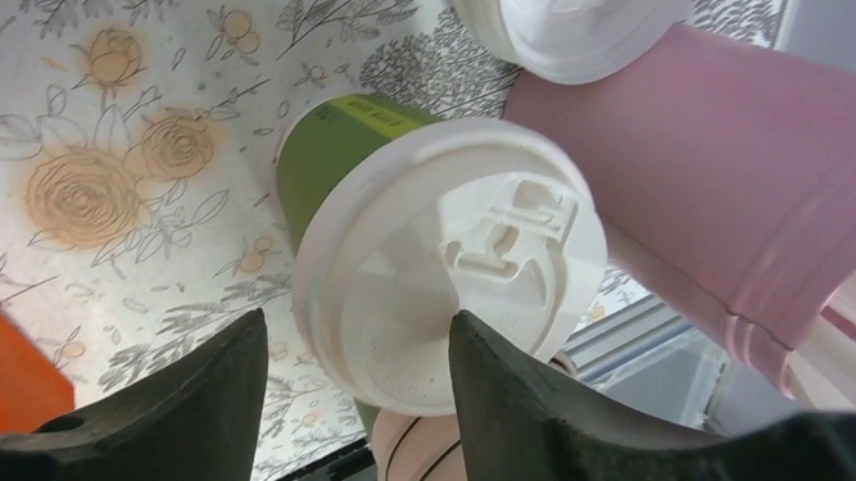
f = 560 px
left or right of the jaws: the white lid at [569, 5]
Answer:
Going by the photo, right.
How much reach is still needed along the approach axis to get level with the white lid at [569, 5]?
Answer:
That'd be 0.123 m.
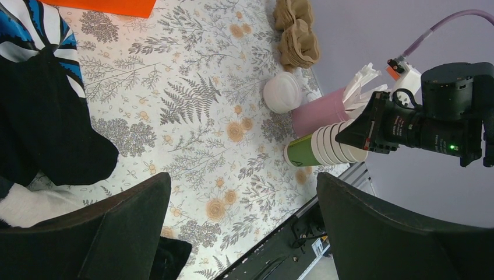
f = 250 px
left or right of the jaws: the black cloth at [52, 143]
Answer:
Going by the photo, left.
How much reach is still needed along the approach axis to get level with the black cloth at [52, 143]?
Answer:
That'd be 0.104 m.
